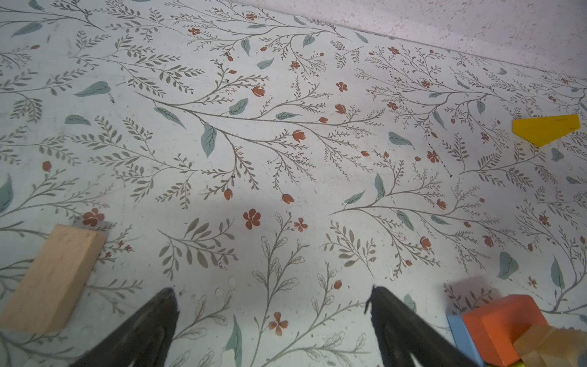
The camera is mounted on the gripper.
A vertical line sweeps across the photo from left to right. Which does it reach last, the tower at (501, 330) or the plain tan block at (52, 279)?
the tower
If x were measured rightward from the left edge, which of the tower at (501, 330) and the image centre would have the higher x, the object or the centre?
the object
